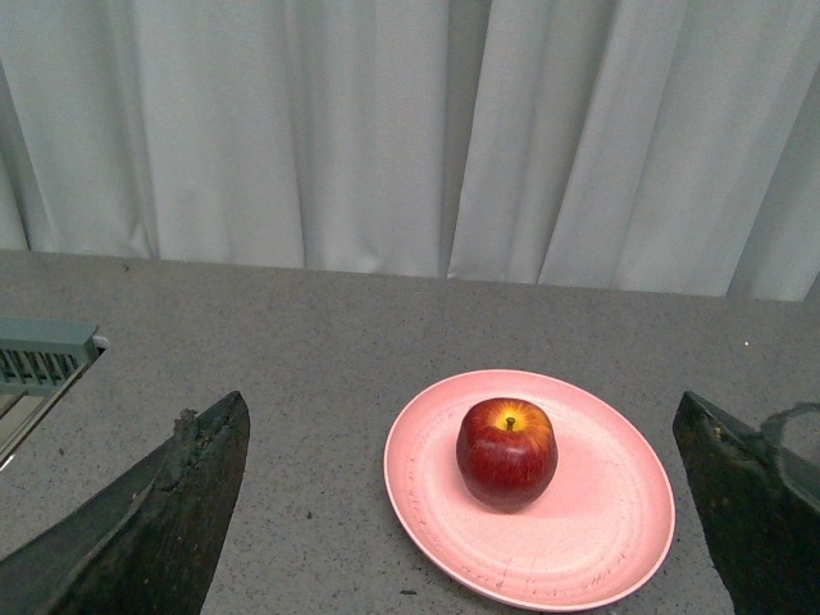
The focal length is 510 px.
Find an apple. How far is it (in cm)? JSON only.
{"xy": [508, 451], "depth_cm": 35.9}
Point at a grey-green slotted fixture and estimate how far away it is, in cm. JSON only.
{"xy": [40, 354], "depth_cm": 56.2}
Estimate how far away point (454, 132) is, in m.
0.61
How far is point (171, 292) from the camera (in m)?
0.66
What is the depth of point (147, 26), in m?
0.56
